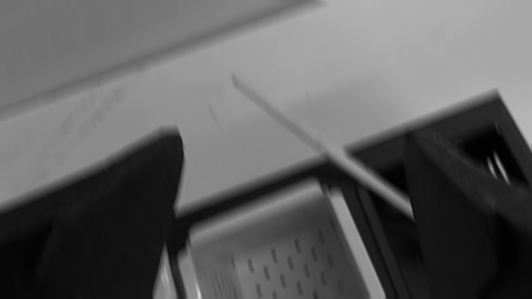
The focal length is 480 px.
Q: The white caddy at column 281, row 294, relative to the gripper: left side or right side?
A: left
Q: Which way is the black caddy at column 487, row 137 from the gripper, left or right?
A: right
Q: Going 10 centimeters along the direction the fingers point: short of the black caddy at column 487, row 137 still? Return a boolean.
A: false
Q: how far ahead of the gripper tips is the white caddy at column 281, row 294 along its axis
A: 1.1 centimeters
